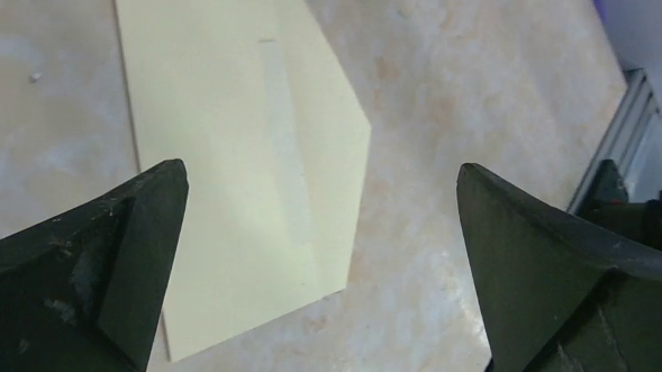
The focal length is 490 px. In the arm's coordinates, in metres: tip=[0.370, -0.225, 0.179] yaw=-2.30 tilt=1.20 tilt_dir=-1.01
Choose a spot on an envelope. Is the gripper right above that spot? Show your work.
Envelope: pixel (245, 107)
Going straight down, the gripper lands at: (153, 201)
Offset right in the image ≈ 0.055 m
Offset up in the image ≈ 0.064 m
Image right, in the arm's axes = (cos(yaw), sin(yaw)) = (cos(-2.30), sin(-2.30)) = (-0.666, -0.746)
Image up, in the arm's axes = (-sin(yaw), cos(yaw)) = (0.746, -0.666)
Move = offset right × image right + offset up × image up = 0.055 × (-0.666, -0.746) + 0.064 × (0.746, -0.666) = (0.011, -0.084) m
Goal = tip + move = (0.370, -0.225) + (0.011, -0.084) = (0.381, -0.309) m
Length of the move = √(0.011² + (-0.084)²) = 0.085 m
Lined up (within 0.02 m)? 0.085 ≥ 0.02, so no
